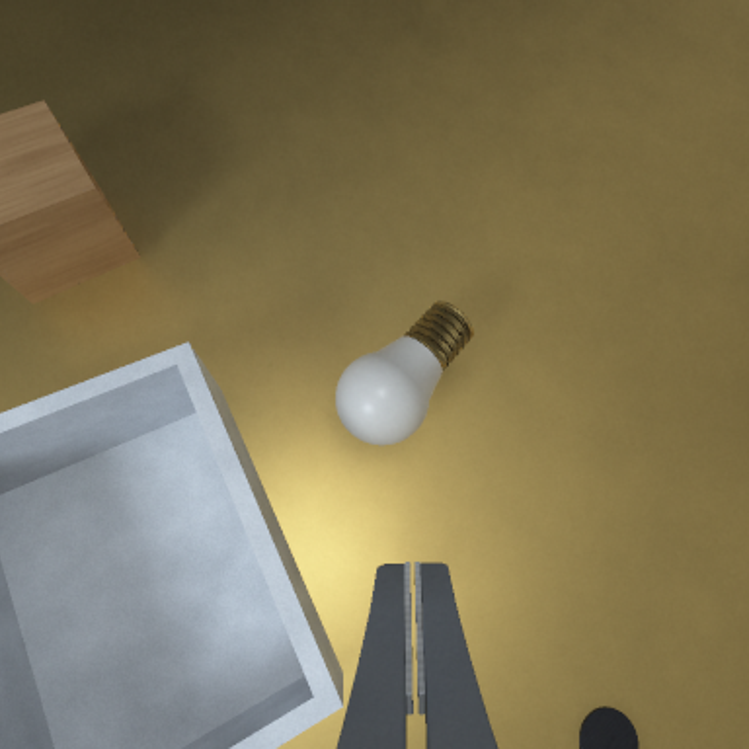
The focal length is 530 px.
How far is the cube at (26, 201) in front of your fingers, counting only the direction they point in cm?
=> 13.8 cm
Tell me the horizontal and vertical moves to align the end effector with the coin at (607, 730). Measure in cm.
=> right by 8.2 cm; down by 13.7 cm
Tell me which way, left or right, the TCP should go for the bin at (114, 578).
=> left
